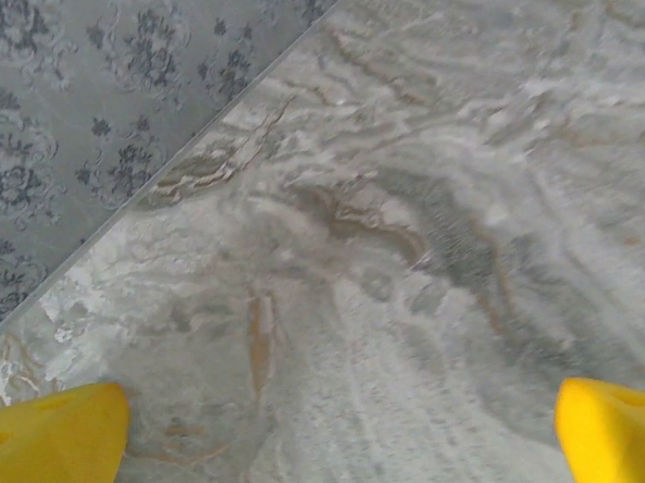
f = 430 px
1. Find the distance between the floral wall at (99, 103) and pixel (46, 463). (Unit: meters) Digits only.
0.25
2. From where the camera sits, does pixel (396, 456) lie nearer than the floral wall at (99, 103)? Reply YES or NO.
YES
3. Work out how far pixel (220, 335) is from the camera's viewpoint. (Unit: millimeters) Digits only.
210
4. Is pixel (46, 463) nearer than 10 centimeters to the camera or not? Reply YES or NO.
YES
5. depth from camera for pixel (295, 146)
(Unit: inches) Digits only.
11
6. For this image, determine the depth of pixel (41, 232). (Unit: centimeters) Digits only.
27
